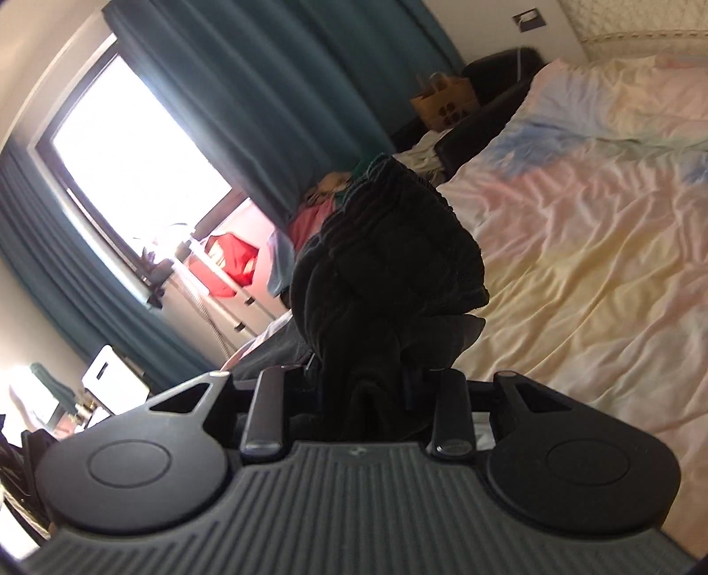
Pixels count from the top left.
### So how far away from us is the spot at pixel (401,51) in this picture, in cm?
149.6 cm.

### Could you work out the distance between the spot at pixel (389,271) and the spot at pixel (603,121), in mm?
734 mm.

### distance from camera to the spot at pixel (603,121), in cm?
51.1 cm.

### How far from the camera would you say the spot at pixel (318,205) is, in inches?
60.3 in.

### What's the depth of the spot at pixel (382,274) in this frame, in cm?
10.3 cm.

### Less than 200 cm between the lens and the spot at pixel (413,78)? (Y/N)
Y.

